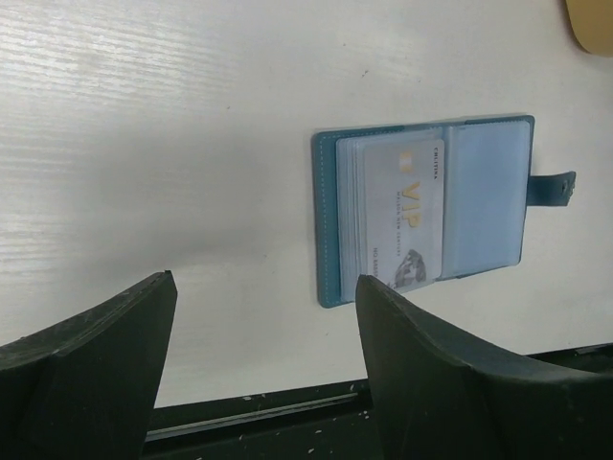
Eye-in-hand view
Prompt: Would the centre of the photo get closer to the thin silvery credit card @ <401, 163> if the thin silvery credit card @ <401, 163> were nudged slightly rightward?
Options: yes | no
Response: no

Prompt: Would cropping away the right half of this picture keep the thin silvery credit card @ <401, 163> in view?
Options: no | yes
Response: no

